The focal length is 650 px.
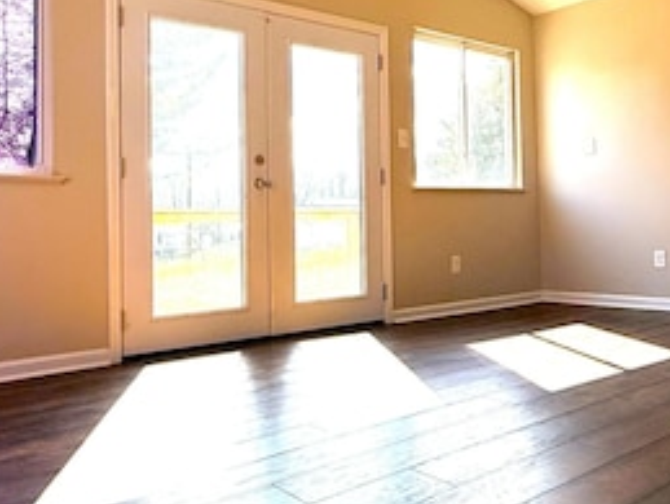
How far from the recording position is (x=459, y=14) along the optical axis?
15.2 feet

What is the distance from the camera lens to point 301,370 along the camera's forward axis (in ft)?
9.78

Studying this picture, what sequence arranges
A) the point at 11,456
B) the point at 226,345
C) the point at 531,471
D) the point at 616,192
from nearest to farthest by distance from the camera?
1. the point at 531,471
2. the point at 11,456
3. the point at 226,345
4. the point at 616,192

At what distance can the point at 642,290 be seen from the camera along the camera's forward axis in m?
4.58

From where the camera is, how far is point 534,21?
513 centimetres

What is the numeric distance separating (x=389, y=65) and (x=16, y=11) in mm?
2209

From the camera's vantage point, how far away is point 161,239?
11.2ft

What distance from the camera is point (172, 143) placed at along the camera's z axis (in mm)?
3419

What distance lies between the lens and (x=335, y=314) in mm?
4039

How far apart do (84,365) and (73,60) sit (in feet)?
4.71

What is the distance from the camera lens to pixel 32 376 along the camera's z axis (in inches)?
120

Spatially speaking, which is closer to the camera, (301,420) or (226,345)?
(301,420)

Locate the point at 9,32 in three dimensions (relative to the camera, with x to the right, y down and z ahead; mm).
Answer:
(-1470, -1016, 3006)

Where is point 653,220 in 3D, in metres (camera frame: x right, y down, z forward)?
(2.27, -0.23, 4.49)

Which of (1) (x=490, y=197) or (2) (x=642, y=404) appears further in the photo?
(1) (x=490, y=197)

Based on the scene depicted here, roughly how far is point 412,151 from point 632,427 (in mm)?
2703

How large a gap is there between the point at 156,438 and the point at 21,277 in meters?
1.32

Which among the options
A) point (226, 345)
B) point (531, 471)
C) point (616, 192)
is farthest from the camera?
point (616, 192)

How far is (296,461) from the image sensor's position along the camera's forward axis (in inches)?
74.0

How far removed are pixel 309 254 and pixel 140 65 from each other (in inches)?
55.6

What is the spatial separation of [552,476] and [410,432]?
50 centimetres

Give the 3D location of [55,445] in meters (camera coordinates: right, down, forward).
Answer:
(-0.84, 0.58, 2.11)

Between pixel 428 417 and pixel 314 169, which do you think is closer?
pixel 428 417
